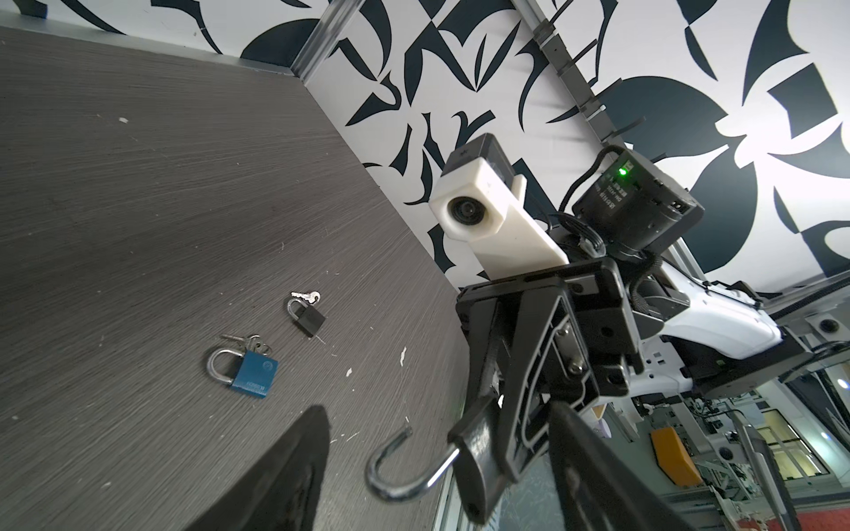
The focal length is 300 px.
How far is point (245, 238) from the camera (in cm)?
38.6
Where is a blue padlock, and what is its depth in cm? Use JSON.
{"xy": [255, 375], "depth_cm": 30.6}
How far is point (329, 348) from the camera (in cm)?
40.0
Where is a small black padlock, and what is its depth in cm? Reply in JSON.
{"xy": [308, 317], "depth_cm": 38.7}
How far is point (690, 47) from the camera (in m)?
0.517
